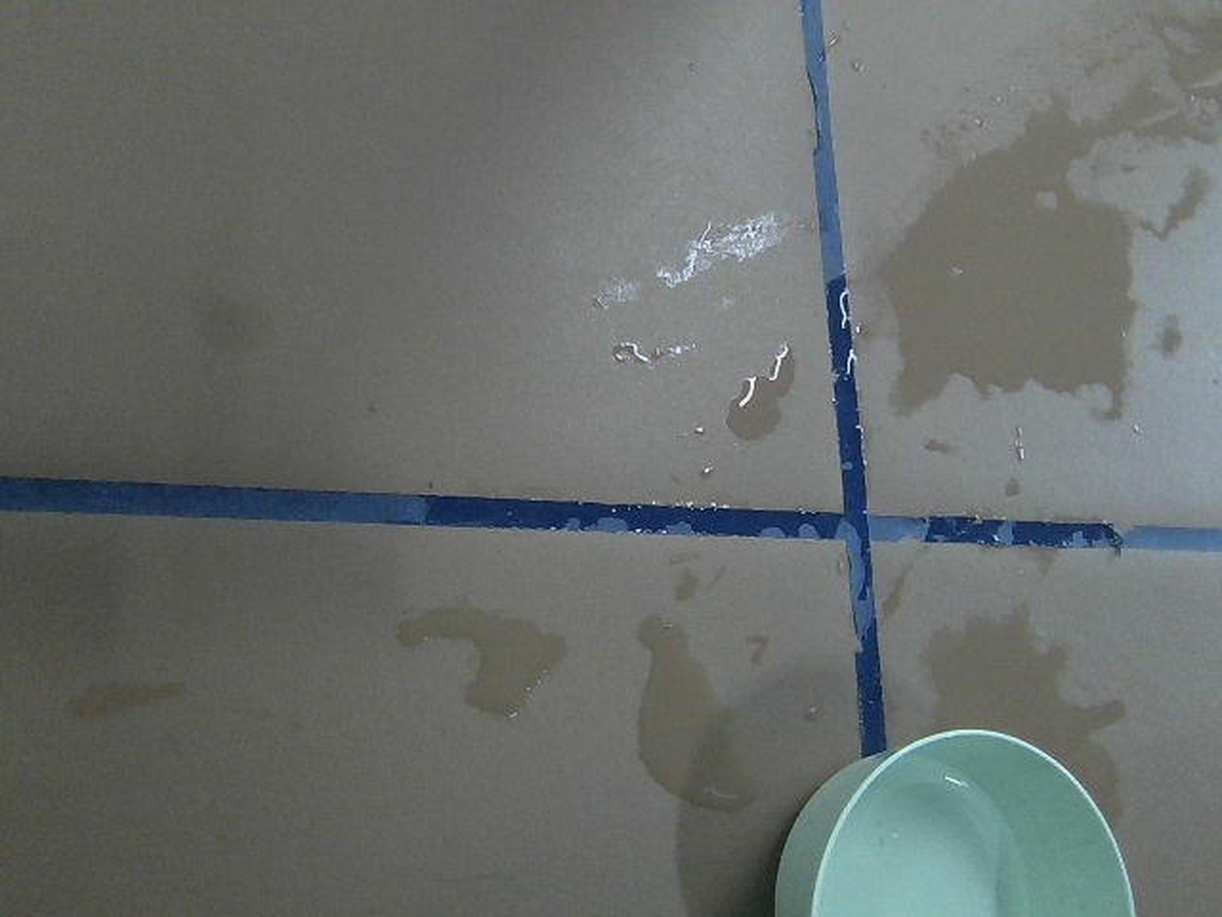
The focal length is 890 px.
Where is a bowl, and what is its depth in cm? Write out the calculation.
Position in the image: (965, 822)
Edges: (797, 823), (1104, 823)
Span in pixels = 1104 - 797 = 307 px
Real span ≈ 10.2 cm
Depth = focal length × real span / span in pixels = 890 × 10.2 / 307 = 29.6 cm
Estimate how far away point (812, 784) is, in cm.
30.8
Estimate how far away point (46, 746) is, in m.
0.243
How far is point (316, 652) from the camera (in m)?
0.268
